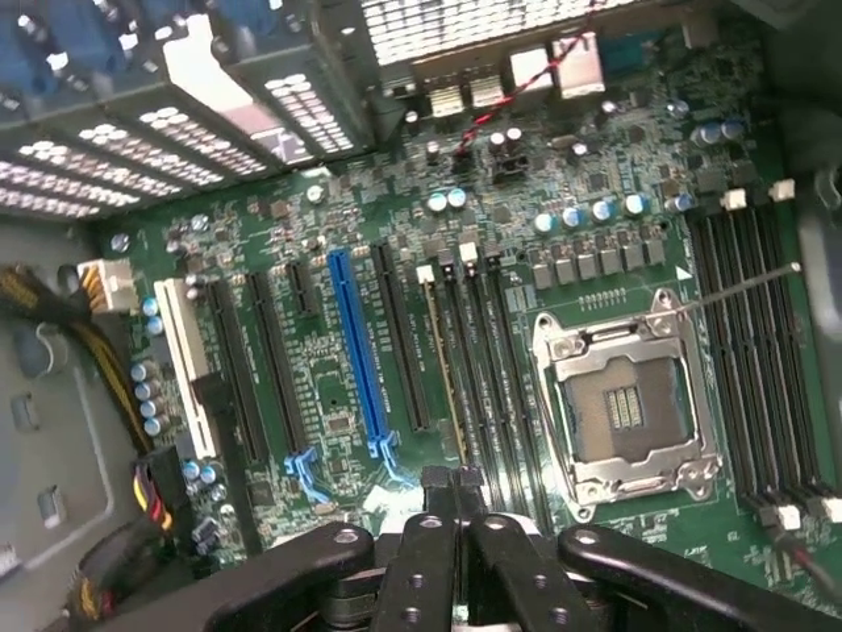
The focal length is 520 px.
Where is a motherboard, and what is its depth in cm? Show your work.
Pixel: (355, 323)
Opposite edges: (143, 413), (808, 311)
Span in pixels = √((808 − 143)² + (413 − 311)²) = 673 px
Physical span ≈ 31.9 cm
Distance = focal length × physical span ÷ span in pixels = 520 × 31.9 ÷ 673 = 24.6 cm
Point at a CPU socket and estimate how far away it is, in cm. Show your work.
Pixel: (624, 395)
Opposite edges: (609, 322), (643, 495)
Span in pixels = √((643 − 609)² + (495 − 322)²) = 176 px
Physical span ≈ 8.4 cm
Distance = focal length × physical span ÷ span in pixels = 520 × 8.4 ÷ 176 = 24.8 cm
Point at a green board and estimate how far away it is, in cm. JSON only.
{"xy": [267, 224], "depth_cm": 25.0}
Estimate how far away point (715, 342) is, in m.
0.236
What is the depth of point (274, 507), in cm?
26.0
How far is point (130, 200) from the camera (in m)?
0.235
